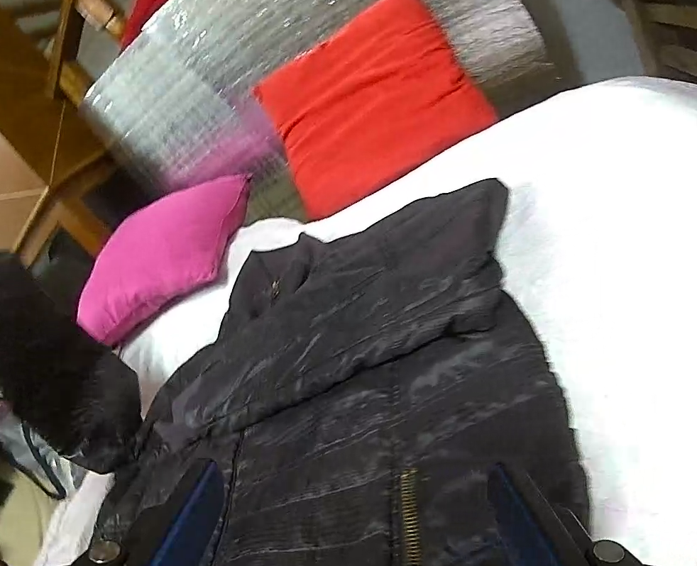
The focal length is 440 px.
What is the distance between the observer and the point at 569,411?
0.678 feet

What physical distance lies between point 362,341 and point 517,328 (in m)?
0.116

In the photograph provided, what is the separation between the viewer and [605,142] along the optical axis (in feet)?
1.246

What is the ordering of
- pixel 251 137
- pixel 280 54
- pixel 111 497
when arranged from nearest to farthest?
pixel 111 497
pixel 280 54
pixel 251 137

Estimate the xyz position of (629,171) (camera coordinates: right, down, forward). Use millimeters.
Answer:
(246, -107, 320)

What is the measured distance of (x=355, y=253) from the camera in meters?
0.486

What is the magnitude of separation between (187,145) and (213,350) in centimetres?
62.6

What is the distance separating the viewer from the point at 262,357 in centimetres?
38.4

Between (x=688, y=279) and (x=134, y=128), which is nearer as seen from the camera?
(x=688, y=279)

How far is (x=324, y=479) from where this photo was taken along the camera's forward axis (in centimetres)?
25.6

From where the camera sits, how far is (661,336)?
7.88 inches

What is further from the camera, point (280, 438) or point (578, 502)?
point (280, 438)

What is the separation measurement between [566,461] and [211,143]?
39.39 inches

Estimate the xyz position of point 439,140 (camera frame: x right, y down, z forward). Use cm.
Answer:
(14.8, -23.9, 68.5)

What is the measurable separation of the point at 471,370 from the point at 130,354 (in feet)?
2.229

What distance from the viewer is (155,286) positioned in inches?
25.16

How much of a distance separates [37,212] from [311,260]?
755 millimetres

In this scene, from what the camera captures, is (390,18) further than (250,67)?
No

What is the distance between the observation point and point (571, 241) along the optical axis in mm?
304

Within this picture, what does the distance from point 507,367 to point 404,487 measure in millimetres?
88

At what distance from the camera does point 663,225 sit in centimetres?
25.3

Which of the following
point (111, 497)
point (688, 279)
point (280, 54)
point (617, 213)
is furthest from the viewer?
point (280, 54)

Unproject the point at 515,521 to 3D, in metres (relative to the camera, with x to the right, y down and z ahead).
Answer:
(0.039, 0.054, 0.085)
